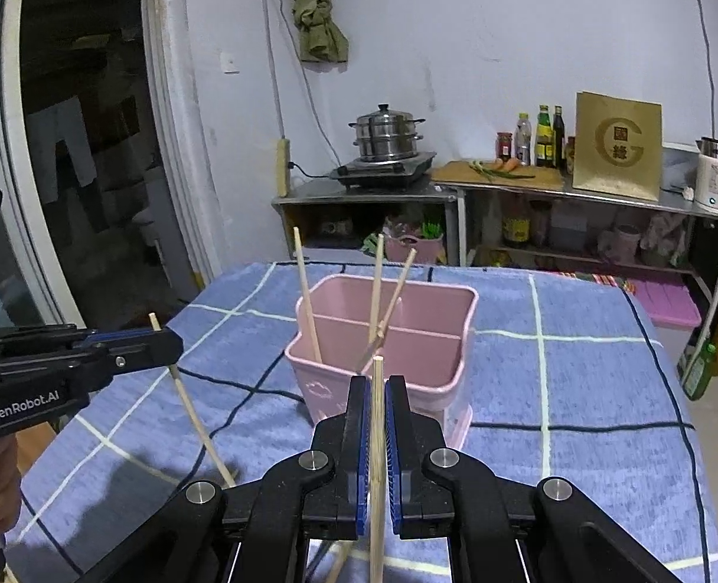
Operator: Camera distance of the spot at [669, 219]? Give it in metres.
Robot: 1.01 m
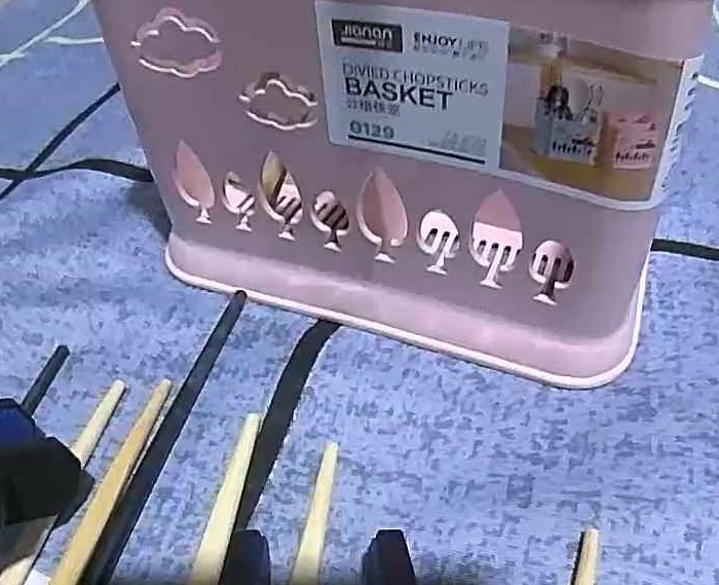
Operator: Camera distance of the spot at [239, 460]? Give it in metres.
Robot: 0.14 m
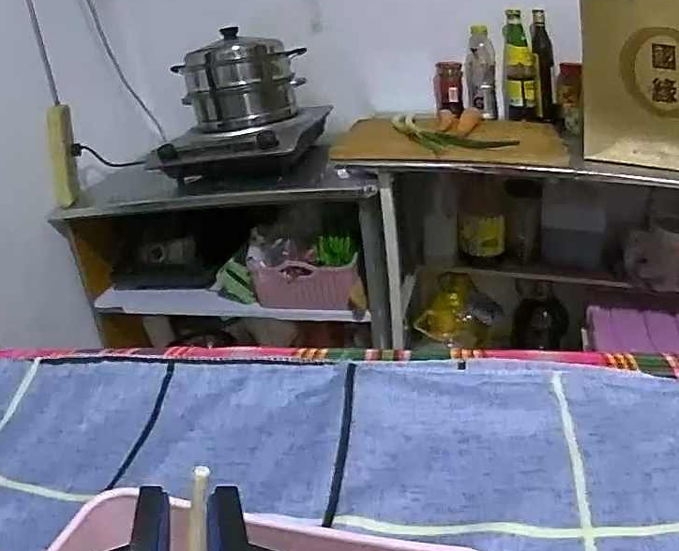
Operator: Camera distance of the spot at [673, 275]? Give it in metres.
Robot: 1.22 m
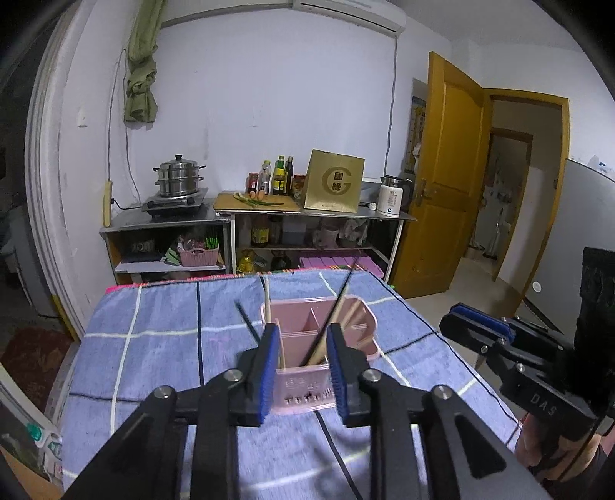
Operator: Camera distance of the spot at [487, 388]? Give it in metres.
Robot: 0.33 m
